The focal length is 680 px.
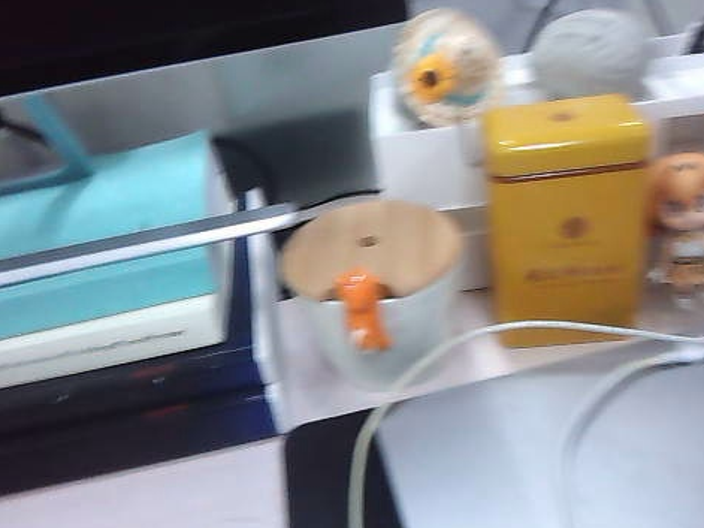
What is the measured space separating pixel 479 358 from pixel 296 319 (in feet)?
0.437

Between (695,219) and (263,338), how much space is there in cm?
25.4

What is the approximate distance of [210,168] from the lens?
1.597 ft

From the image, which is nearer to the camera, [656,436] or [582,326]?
[656,436]

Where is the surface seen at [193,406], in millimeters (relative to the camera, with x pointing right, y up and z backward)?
(-85, -77, -370)

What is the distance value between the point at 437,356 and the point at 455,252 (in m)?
0.068

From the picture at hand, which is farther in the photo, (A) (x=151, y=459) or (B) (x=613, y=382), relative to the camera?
(A) (x=151, y=459)

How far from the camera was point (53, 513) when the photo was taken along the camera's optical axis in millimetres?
358

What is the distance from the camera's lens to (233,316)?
0.403 meters

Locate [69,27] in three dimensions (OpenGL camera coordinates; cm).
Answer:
(-14.4, 12.1, -36.4)

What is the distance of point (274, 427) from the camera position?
14.71 inches

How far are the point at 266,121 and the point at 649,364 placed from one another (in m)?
0.370

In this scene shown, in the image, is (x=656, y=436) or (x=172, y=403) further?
(x=172, y=403)

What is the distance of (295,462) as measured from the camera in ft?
1.173

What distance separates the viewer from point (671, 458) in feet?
0.977

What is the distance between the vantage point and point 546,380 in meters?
0.349

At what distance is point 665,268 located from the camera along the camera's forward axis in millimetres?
397

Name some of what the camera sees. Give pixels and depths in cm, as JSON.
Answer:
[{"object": "Dell laptop", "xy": [619, 506], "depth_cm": 28.1}]
